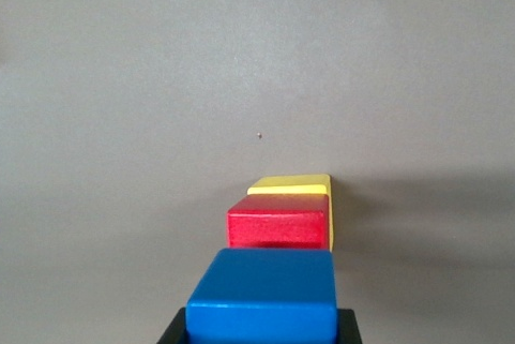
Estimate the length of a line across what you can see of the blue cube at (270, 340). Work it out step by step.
Physical size ≈ 4.6 cm
Opposite edges: (189, 338), (335, 342)
Size in the image = √((335 - 189)² + (342 - 338)²) = 146 px
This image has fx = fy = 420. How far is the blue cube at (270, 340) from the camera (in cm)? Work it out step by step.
Depth = focal length · physical size / size in the image = 420 · 4.6 / 146 = 13.2 cm
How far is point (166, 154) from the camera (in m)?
0.306
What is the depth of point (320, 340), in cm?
13.0
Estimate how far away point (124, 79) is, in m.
0.301
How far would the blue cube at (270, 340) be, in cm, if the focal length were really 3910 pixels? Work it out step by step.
Depth = focal length · physical size / size in the image = 3910 · 4.6 / 146 = 123.2 cm
